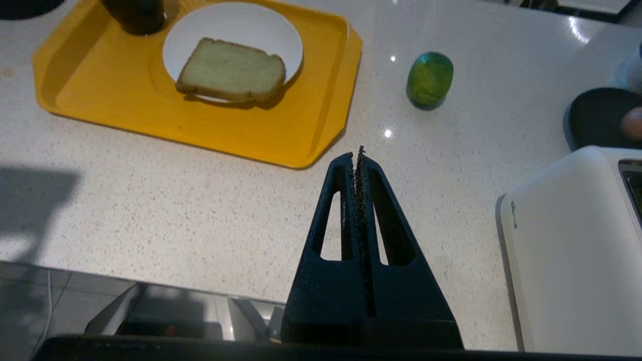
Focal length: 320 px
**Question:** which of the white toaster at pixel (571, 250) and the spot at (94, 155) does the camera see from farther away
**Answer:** spot at (94, 155)

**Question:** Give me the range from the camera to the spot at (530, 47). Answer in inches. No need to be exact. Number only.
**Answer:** 23

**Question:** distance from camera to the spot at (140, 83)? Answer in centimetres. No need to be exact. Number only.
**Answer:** 46

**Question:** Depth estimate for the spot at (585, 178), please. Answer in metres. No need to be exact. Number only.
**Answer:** 0.29

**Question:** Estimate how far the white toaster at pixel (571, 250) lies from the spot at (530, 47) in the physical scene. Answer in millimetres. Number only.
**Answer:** 434

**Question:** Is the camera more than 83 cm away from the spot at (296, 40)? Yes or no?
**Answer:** No.

